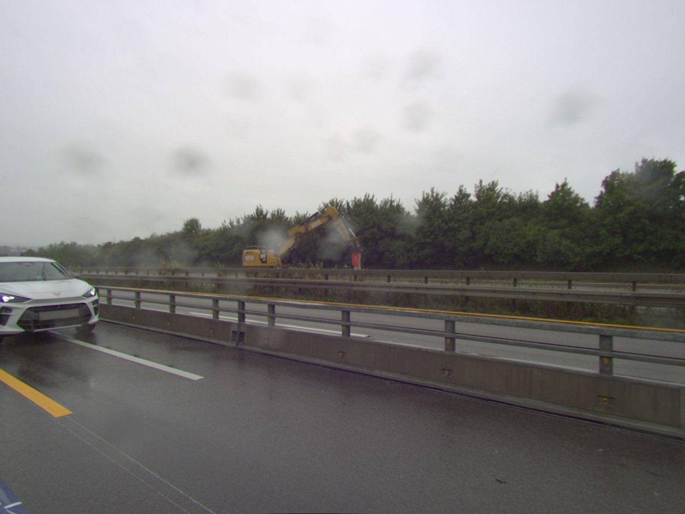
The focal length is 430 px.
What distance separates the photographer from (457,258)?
123ft

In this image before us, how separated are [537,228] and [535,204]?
305 centimetres

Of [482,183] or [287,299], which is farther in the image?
[482,183]

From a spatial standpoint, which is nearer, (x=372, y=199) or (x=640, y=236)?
(x=640, y=236)

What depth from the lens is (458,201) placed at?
3954 cm

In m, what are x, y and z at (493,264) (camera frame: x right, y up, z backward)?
(12.83, -0.61, -37.18)

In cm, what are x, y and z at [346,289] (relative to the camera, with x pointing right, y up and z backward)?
(12, -111, -1499)

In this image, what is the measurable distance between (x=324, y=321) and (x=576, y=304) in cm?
661

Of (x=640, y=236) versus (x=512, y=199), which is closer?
(x=640, y=236)

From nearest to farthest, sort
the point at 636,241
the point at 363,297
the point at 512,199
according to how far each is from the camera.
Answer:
the point at 363,297
the point at 636,241
the point at 512,199

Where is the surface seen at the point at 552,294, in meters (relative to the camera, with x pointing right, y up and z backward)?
(5.28, -0.94, -11.15)

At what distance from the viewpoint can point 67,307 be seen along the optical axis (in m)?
8.28

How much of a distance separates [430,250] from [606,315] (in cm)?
2891

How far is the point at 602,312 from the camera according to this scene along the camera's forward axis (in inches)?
436

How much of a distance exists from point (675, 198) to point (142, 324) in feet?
114

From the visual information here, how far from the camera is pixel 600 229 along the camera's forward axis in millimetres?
32456

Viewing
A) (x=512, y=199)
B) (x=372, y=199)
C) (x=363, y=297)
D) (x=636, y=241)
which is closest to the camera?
(x=363, y=297)

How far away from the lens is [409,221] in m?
42.5

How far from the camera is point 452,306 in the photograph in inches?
502

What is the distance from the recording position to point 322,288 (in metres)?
15.7

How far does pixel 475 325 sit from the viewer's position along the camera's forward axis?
9.68 meters

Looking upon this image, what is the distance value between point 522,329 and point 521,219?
29.4m

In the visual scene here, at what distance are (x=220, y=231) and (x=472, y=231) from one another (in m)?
34.9
